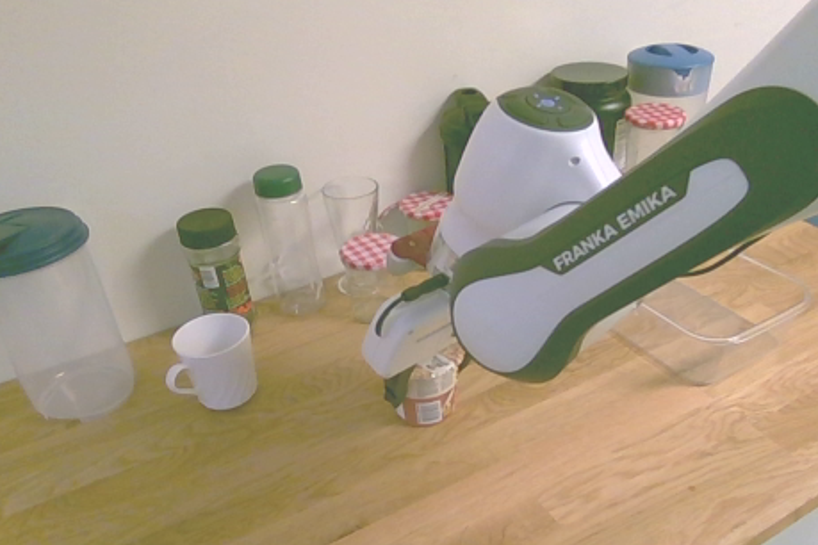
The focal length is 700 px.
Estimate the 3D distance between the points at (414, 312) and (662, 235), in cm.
25.6
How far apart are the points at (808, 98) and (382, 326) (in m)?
0.349
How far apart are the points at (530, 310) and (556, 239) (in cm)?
4.7
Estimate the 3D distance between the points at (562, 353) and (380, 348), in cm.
20.7
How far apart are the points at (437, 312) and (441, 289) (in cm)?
2.0
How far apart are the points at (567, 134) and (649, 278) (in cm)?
14.5
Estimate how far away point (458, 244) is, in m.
0.558
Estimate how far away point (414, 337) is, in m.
0.597
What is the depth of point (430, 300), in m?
0.593
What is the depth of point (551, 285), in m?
0.414
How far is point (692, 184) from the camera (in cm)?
34.4
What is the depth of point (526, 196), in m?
0.502
